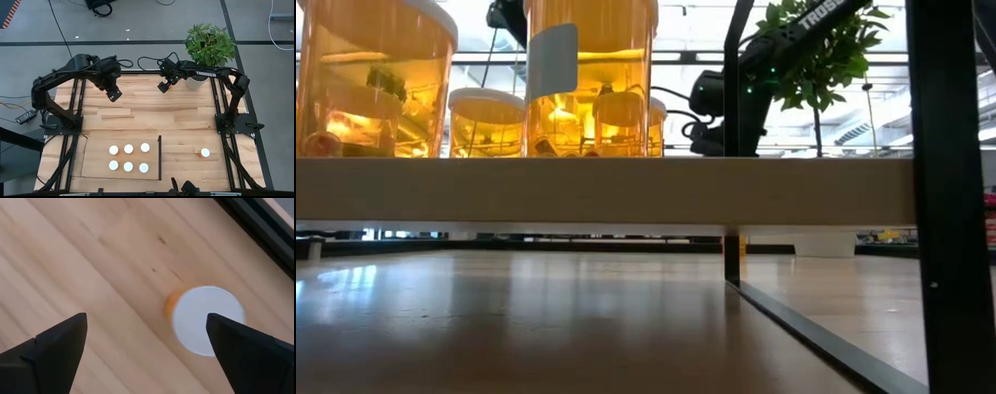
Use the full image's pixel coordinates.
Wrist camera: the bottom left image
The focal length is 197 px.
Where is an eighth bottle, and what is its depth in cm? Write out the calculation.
Position in the image: (198, 320)
Endpoints: (178, 339), (224, 289)
Apparent size = √((224 - 178)² + (339 - 289)²) = 68 px
Actual size ≈ 4.3 cm
Distance from the camera = focal length × actual size / apparent size = 197 × 4.3 / 68 = 12.5 cm
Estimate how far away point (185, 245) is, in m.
0.190
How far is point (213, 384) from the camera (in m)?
0.188
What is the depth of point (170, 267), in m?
0.190
